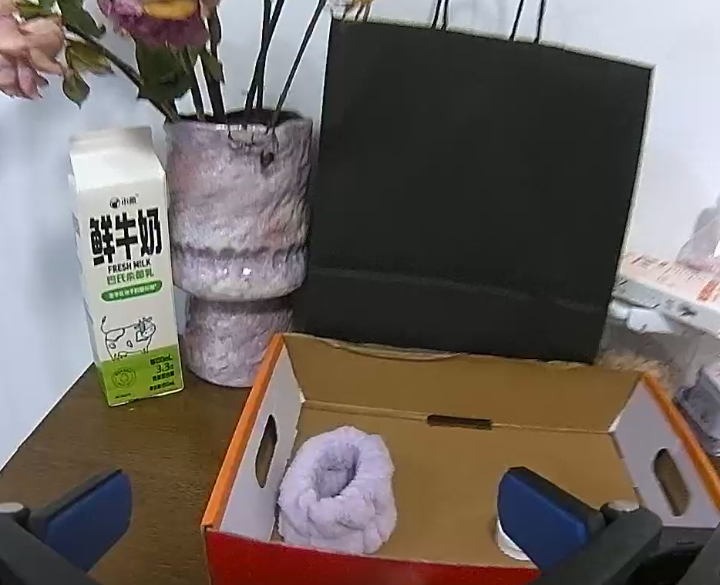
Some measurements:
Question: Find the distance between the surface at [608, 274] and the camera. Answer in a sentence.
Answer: That's 44.0 cm.

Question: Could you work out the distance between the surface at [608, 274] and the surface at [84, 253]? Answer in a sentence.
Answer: I'd say 41.8 cm.

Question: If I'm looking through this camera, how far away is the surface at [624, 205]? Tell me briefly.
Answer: Close to 41.6 cm.

